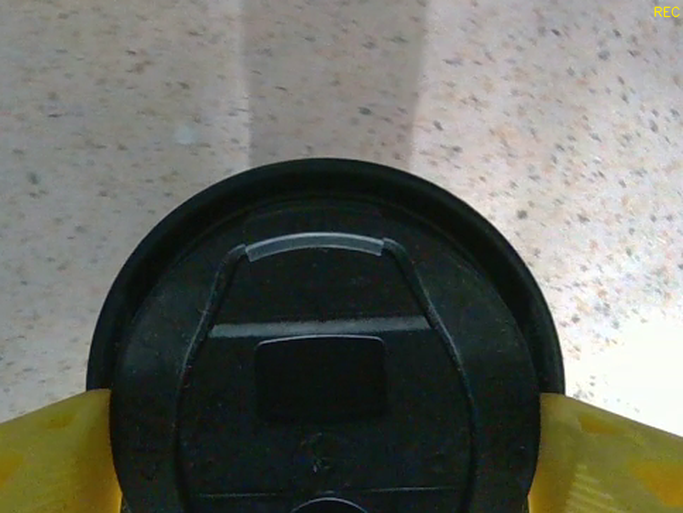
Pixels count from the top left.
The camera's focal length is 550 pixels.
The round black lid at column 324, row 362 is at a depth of 3.5 in.
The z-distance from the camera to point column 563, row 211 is 8.7 in.
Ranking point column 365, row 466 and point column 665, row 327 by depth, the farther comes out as point column 665, row 327.
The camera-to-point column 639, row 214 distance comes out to 8.7 in.
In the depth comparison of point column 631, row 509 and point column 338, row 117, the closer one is point column 631, row 509.
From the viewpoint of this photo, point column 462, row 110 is 8.5 in away.
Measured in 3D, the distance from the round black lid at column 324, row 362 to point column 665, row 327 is 7.5 in.
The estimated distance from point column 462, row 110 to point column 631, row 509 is 6.9 in.
